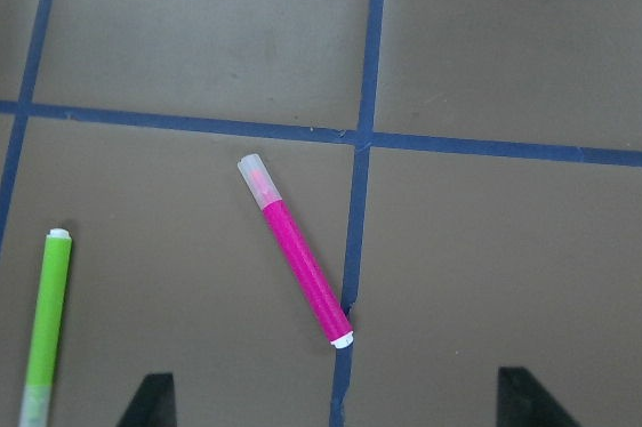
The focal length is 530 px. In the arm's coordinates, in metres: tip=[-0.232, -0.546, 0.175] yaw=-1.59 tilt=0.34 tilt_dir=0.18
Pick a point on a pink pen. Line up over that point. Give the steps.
Pink pen: at (315, 287)
Spot straight below the gripper: (335, 348)
Error right in the image ≈ -0.011 m
Error up in the image ≈ 0.037 m
Image right, in the arm's axes = (cos(yaw), sin(yaw)) = (cos(-1.59), sin(-1.59)) = (-0.019, -1.000)
Image up, in the arm's axes = (-sin(yaw), cos(yaw)) = (1.000, -0.019)
Move = error right × image right + error up × image up = -0.011 × (-0.019, -1.000) + 0.037 × (1.000, -0.019) = (0.037, 0.010) m
New position = tip + move = (-0.232, -0.546) + (0.037, 0.010) = (-0.195, -0.536) m
Distance to move = √(0.037² + 0.010²) = 0.038 m
Lined up to begin with (within 0.02 m)? 0.038 ≥ 0.02, so no
